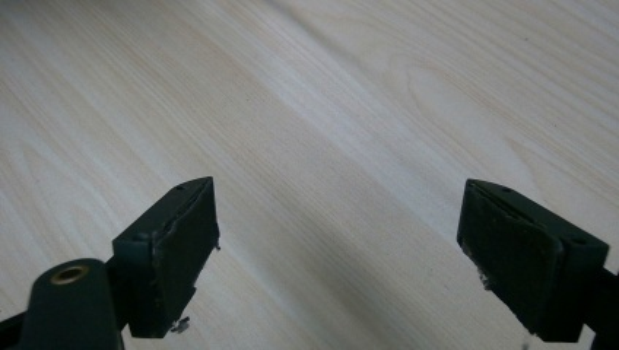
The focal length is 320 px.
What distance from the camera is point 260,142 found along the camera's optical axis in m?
0.180

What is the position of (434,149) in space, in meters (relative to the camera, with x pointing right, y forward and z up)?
(0.070, 0.178, 0.014)

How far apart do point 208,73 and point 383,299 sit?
0.534ft

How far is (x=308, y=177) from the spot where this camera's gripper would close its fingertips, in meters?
0.062

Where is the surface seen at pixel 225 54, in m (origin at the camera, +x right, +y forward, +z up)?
(-0.052, 0.199, 0.076)

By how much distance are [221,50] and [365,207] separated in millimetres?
133

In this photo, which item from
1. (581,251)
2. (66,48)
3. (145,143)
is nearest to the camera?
(581,251)

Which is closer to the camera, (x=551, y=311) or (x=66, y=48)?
(x=551, y=311)

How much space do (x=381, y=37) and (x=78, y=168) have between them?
0.197m

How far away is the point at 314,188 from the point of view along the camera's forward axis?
0.563 ft

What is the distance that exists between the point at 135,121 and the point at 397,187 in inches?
6.12

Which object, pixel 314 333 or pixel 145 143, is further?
pixel 145 143

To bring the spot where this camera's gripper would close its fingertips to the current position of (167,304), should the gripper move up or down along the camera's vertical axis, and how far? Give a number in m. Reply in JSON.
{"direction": "down", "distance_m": 0.022}

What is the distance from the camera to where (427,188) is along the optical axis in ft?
0.561

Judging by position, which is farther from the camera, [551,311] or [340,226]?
[340,226]

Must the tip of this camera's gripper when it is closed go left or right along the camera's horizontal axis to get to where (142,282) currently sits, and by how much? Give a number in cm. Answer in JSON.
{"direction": "left", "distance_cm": 4.4}

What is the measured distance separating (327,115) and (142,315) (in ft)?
0.463

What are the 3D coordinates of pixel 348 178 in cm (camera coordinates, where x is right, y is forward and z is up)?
(2.1, 17.3, -0.2)

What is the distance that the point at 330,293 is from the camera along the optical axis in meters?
0.155

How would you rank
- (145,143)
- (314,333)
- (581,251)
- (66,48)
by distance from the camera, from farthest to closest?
(66,48)
(145,143)
(314,333)
(581,251)

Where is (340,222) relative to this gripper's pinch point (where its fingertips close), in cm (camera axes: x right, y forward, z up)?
(0.8, 5.4, -1.8)

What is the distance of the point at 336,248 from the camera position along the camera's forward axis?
0.162 m

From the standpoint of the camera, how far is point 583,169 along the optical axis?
0.569 feet

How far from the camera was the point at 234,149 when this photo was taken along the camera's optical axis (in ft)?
0.588

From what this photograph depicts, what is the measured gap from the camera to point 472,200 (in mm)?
89

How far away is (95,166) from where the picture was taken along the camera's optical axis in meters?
0.177

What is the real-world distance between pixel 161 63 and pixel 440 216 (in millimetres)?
188
